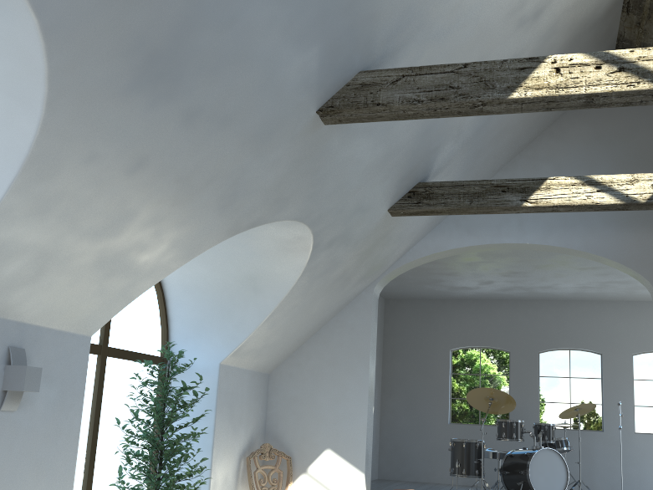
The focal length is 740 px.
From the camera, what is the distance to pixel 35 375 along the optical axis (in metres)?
3.83

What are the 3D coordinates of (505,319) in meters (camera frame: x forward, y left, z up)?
(11.88, -2.88, -1.21)

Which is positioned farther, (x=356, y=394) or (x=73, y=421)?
(x=356, y=394)

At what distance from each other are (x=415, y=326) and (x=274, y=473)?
5.61 meters

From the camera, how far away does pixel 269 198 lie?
465 cm

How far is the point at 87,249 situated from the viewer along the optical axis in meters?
3.82

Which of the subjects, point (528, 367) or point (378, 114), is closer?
point (378, 114)

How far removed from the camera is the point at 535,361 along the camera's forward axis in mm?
11589

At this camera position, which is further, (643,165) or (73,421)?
(643,165)

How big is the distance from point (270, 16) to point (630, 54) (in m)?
1.85

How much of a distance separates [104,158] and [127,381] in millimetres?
2926

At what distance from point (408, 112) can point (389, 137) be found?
918mm

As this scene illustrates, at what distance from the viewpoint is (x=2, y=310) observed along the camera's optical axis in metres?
3.75

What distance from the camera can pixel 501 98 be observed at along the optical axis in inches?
155

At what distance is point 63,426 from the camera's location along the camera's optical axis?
13.9 feet

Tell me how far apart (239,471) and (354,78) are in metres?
3.93

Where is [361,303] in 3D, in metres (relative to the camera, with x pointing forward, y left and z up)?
(7.25, -0.34, -0.57)

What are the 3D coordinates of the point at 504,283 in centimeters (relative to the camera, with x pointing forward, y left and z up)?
(1057, -255, -55)

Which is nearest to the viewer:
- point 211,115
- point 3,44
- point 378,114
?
point 3,44

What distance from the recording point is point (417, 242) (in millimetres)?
7234

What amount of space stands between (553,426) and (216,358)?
5.22 m

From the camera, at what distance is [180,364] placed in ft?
20.9

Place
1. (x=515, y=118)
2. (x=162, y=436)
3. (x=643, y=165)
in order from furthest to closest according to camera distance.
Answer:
(x=643, y=165) → (x=515, y=118) → (x=162, y=436)
